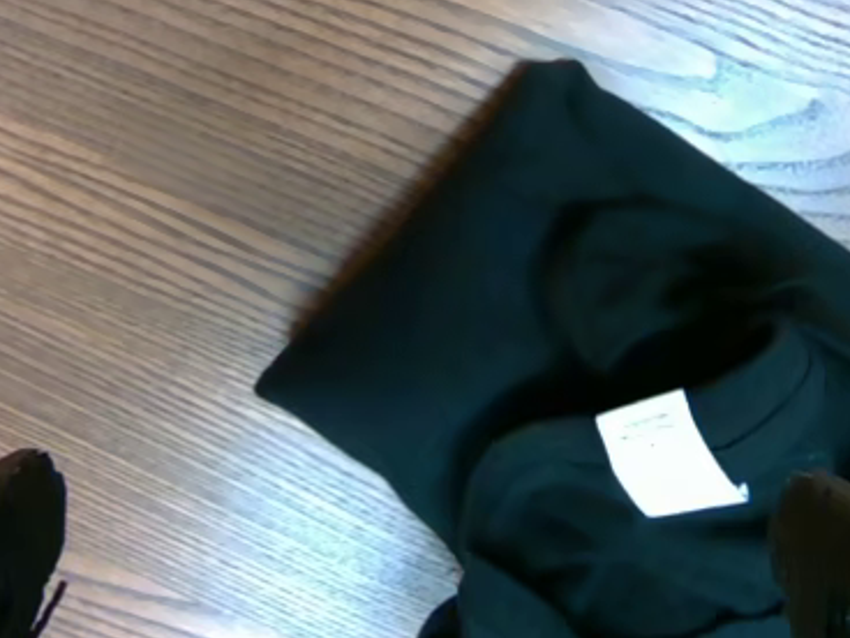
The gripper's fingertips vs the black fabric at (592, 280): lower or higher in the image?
lower
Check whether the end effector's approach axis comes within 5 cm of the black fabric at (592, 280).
nope
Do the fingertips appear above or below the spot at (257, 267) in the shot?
below
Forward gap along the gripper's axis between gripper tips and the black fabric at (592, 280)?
16.0 cm
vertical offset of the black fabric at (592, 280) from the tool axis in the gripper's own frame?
down 6.1 cm
